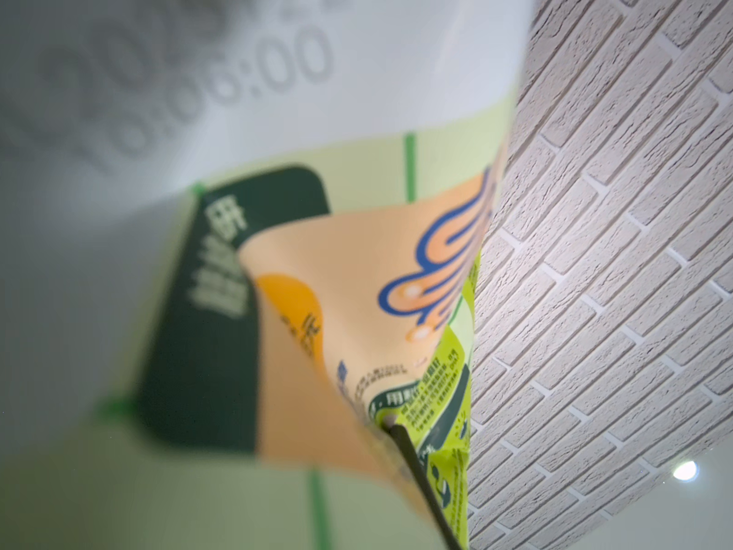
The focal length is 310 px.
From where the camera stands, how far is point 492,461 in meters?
0.674

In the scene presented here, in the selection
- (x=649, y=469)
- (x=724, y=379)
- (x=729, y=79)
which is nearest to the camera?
(x=729, y=79)

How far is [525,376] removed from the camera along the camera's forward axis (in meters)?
0.610

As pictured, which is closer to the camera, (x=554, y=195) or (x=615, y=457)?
(x=554, y=195)

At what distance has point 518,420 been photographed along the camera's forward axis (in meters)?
0.637

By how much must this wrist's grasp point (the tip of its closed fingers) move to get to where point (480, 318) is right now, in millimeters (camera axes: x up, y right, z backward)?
(-28, 216, -492)

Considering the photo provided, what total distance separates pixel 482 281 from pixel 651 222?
0.920ft

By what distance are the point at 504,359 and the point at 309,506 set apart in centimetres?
63.1

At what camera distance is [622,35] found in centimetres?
43.4

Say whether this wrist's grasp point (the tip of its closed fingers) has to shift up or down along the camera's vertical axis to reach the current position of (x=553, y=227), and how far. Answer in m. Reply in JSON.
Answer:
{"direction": "up", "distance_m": 0.125}

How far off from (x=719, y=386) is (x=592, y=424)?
8.87 inches

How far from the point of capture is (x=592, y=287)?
543 millimetres

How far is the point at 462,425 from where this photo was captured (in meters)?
0.128

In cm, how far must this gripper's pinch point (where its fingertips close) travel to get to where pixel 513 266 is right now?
52.8

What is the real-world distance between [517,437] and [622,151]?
53.7 centimetres

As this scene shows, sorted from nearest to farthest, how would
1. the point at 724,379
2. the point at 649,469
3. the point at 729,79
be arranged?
the point at 729,79 → the point at 724,379 → the point at 649,469

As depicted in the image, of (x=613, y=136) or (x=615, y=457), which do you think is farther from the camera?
(x=615, y=457)

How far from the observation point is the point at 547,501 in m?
0.687

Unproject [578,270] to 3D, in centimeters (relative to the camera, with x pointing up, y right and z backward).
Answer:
(0.8, 37.4, -53.6)

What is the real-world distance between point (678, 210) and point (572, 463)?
501mm

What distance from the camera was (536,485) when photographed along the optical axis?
26.71 inches

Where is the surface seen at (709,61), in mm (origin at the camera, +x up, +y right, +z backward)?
(284, 490, -427)

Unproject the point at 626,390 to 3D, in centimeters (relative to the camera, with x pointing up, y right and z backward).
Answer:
(-20.7, 50.3, -58.8)

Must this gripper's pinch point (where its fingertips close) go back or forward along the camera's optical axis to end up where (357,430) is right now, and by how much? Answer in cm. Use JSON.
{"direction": "back", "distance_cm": 2.2}

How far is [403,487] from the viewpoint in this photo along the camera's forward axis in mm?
72

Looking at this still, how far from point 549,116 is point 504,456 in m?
0.627

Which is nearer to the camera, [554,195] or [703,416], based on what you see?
[554,195]
